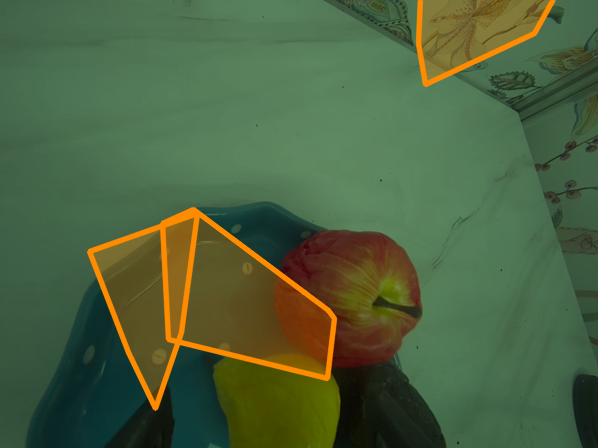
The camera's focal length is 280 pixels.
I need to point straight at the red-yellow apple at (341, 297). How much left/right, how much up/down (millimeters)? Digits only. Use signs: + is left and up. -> [-30, 17]
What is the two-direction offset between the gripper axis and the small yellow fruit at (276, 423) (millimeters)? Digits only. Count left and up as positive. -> [-2, -17]
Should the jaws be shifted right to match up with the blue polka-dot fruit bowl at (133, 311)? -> no
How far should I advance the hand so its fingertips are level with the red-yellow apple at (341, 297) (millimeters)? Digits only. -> 32
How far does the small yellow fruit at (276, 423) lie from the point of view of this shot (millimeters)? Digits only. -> 106
